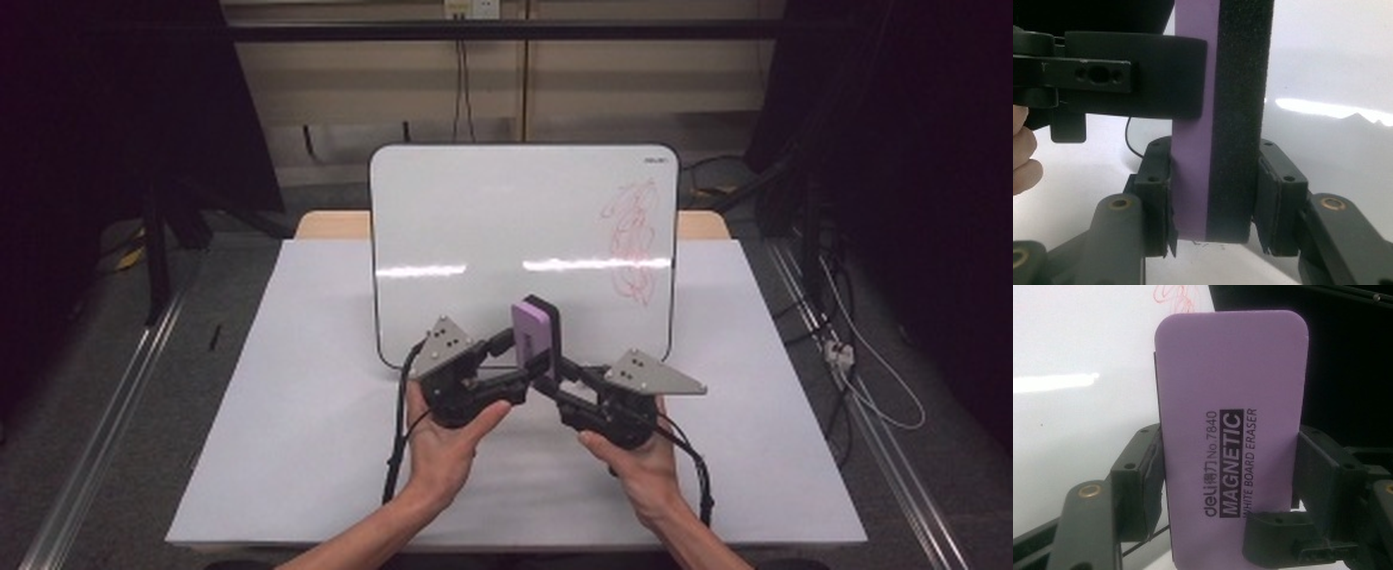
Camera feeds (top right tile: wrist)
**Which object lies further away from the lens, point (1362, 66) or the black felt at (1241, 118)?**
point (1362, 66)

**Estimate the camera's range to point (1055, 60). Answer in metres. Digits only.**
0.073

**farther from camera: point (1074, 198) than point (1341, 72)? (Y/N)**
Y

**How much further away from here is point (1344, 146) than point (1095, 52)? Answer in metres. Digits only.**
0.101

